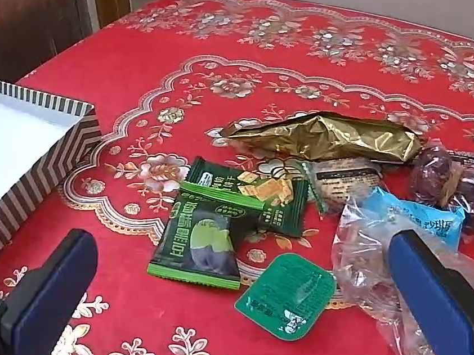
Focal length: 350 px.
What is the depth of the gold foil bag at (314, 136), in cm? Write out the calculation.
Physical span ~ 17.6 cm
Edge pixels: (219, 132), (425, 141)
Span in the image = sqrt((425 - 219)**2 + (141 - 132)**2) = 206 px
Depth = focal length * physical span / span in the image = 350 * 17.6 / 206 = 29.9 cm
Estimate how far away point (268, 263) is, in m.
0.223
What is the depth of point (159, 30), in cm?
54.1
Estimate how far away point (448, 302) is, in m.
0.068
